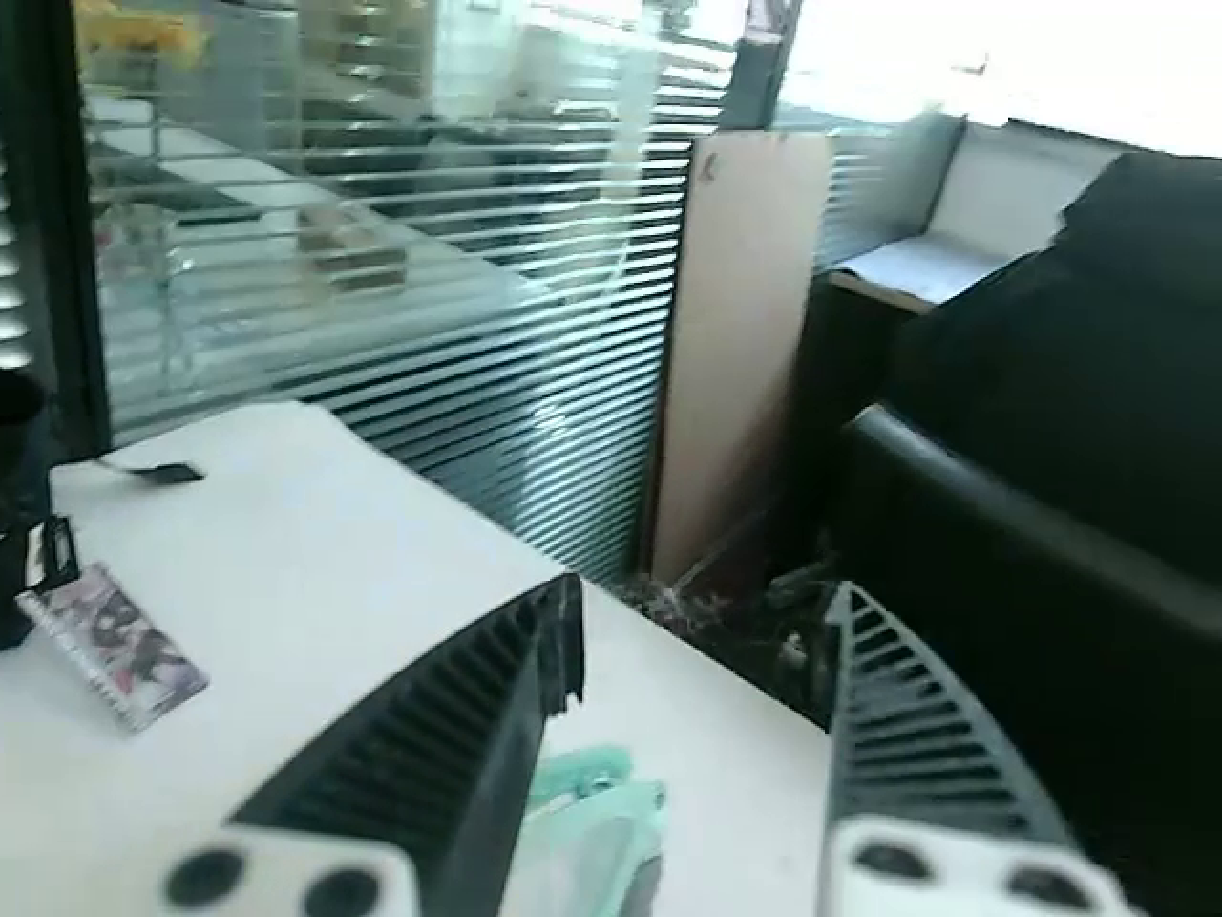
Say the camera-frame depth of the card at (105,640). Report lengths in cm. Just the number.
47.8
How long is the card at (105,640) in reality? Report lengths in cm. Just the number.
9.4
